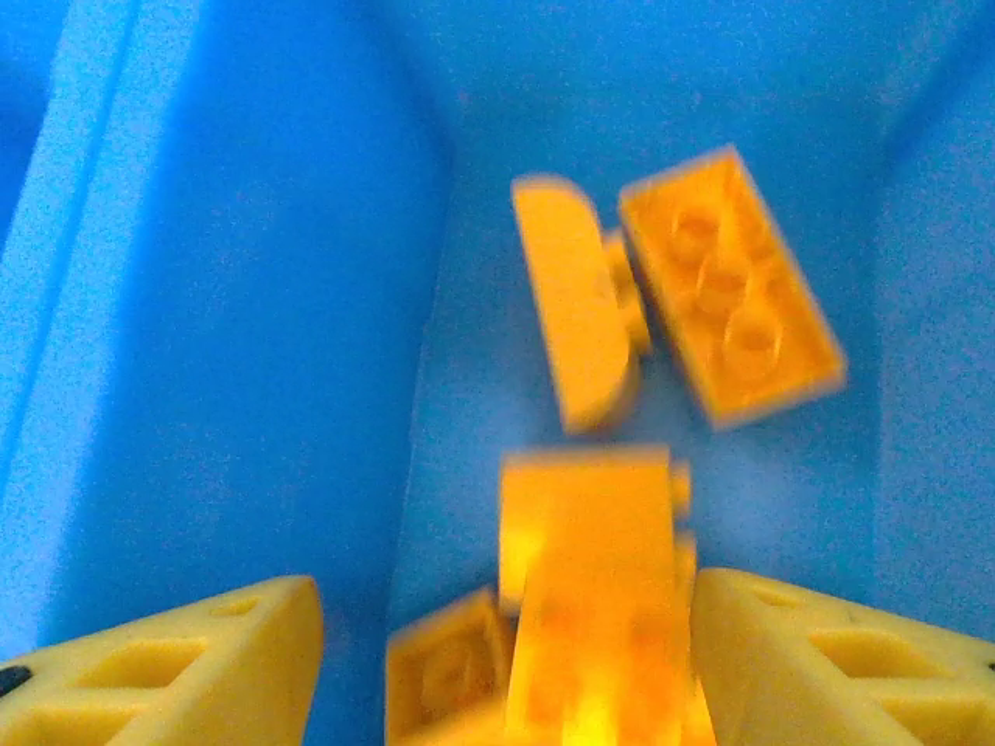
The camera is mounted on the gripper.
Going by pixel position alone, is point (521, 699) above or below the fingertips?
below
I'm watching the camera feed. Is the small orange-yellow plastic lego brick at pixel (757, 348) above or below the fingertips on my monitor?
above
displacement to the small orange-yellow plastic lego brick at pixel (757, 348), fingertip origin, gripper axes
right by 2.4 inches, up by 0.6 inches and forward by 2.5 inches
